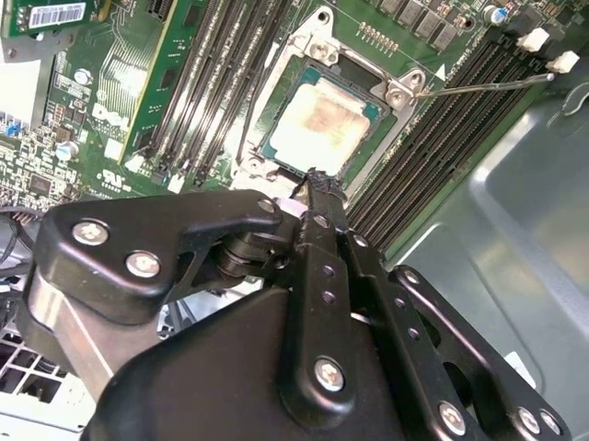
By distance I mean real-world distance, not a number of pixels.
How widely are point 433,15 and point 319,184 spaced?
0.096m

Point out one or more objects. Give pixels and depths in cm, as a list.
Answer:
- cpu [323, 123]: 19.0 cm
- thin lever [479, 86]: 18.3 cm

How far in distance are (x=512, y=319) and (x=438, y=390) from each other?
0.352ft

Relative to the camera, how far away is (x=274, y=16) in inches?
6.66

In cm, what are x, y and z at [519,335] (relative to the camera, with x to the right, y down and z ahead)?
(9.3, 4.8, 14.9)

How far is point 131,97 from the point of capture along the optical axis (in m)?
0.191

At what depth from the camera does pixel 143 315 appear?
6.7 cm

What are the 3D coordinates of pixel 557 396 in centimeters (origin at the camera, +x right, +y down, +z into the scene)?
(9.3, 6.2, 12.7)

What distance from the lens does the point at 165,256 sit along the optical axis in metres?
0.073

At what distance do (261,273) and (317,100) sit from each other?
107mm

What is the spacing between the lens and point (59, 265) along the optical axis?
0.208 ft

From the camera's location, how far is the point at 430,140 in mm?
202

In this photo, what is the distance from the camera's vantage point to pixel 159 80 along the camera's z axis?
0.162 m

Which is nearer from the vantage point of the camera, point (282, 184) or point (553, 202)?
point (553, 202)

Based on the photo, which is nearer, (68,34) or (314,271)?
(314,271)

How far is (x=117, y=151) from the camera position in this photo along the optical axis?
207 millimetres

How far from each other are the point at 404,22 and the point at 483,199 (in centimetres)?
10.2

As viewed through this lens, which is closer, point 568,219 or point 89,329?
point 89,329
